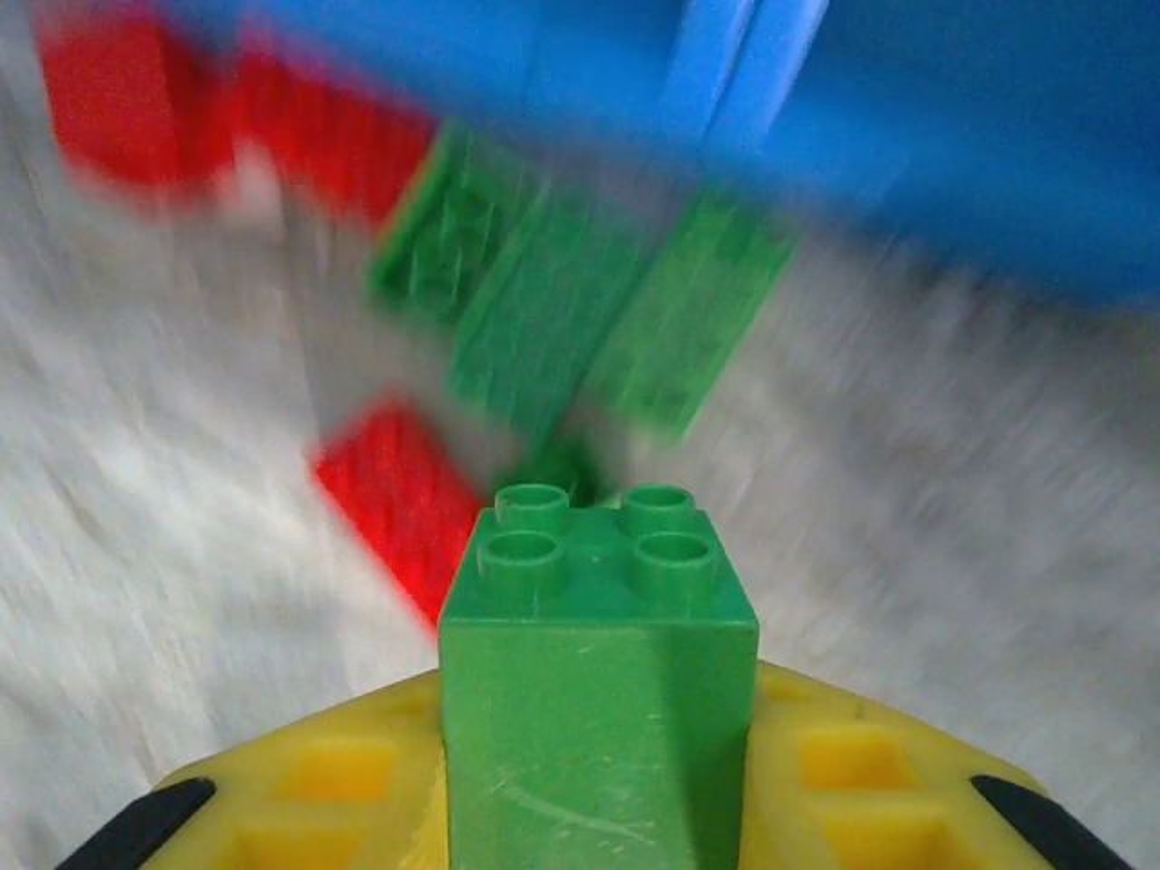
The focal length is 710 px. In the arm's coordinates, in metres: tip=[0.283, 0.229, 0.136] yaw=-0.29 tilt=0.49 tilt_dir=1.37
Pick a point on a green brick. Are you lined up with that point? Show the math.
Green brick: at (599, 698)
Spot straight below the gripper: (590, 703)
Offset right in the image ≈ 0.002 m
Offset up in the image ≈ 0.008 m
Image right, in the arm's axes = (cos(yaw), sin(yaw)) = (cos(-0.29), sin(-0.29)) = (0.958, -0.286)
Image up, in the arm's axes = (-sin(yaw), cos(yaw)) = (0.286, 0.958)
Move = offset right * image right + offset up * image up = 0.002 * (0.958, -0.286) + 0.008 * (0.286, 0.958) = (0.004, 0.007) m
Goal = tip + move = (0.283, 0.229) + (0.004, 0.007) = (0.287, 0.236) m
Length of the move = sqrt(0.004^2 + 0.007^2) = 0.008 m
Lined up (within 0.02 m)? 0.008 < 0.02, so yes
